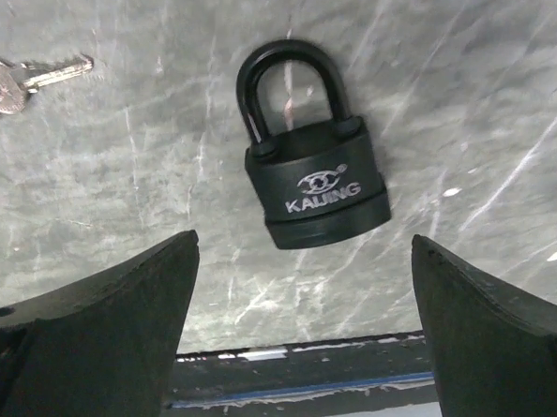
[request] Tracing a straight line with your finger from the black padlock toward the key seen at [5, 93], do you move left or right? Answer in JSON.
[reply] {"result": "left"}
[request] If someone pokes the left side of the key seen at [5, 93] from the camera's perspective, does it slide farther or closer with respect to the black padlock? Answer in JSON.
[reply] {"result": "closer"}
